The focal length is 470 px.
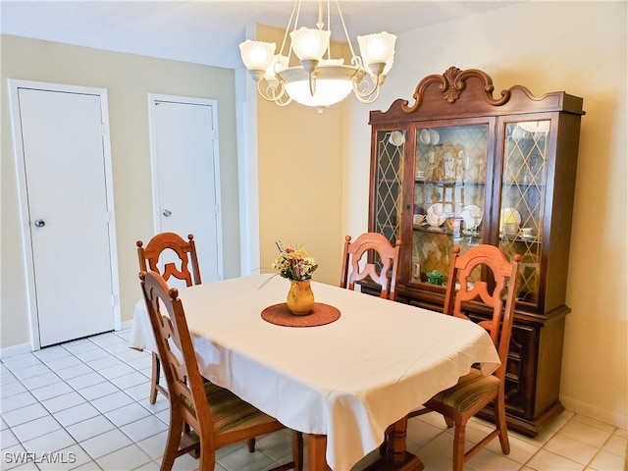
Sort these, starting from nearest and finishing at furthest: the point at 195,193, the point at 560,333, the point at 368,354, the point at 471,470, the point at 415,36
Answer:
the point at 368,354, the point at 471,470, the point at 560,333, the point at 415,36, the point at 195,193

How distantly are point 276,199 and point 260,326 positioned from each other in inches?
62.8

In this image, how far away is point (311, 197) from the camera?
12.4 feet

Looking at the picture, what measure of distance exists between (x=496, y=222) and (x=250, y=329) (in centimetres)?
153

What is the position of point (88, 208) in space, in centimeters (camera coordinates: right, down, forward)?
(-188, -23, 389)

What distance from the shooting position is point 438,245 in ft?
10.0

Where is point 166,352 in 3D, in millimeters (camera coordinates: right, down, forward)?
(-614, 488, 1938)

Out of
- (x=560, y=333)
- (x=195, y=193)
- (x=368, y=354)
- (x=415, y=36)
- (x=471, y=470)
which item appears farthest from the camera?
(x=195, y=193)

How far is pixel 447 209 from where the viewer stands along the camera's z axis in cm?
298

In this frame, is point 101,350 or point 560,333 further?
point 101,350

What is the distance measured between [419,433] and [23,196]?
3281 mm

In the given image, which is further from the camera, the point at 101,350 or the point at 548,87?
the point at 101,350

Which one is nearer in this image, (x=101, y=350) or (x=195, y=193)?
(x=101, y=350)

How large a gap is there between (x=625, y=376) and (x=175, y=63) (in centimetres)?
413

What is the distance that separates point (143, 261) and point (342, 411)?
1.70m

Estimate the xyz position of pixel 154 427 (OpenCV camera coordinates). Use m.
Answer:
(-0.91, 1.09, 2.64)

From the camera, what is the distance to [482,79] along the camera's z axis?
8.53ft

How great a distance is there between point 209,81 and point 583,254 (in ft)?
11.4

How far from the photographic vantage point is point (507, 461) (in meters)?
2.34

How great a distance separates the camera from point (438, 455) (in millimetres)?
2391

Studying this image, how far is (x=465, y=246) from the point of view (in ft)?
9.57

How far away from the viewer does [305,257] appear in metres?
2.21

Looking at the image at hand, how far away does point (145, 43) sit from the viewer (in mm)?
3619
